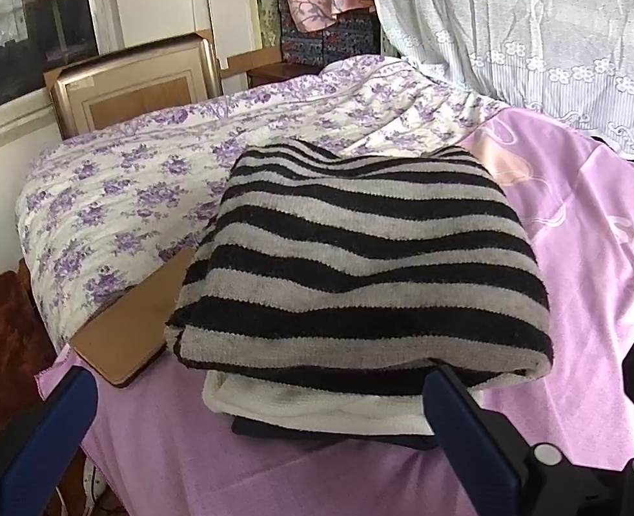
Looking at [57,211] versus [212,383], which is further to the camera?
[57,211]

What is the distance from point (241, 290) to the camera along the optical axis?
226 mm

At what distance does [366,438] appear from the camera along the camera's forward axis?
27.5 centimetres

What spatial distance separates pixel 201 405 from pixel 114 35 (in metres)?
1.320

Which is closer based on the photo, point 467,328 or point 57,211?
point 467,328

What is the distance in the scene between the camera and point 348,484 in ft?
0.824

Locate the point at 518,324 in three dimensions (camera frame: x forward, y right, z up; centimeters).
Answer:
(19.0, 10.8, -3.4)

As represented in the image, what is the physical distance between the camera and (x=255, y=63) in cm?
147.9

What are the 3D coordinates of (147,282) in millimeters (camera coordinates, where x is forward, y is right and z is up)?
(393, -179, -26)

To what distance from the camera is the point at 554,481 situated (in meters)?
0.075

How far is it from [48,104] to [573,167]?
148.3 cm

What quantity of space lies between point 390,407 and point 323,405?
4.5 cm

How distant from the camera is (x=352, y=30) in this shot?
1.189 m

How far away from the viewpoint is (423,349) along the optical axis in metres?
0.196

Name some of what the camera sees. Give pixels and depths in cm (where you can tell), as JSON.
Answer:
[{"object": "white garment", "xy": [316, 405], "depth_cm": 25.1}, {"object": "folded striped sweater", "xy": [361, 257]}]

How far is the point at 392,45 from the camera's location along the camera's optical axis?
1021 millimetres

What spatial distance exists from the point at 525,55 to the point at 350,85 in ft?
1.448

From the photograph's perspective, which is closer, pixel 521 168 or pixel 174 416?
pixel 174 416
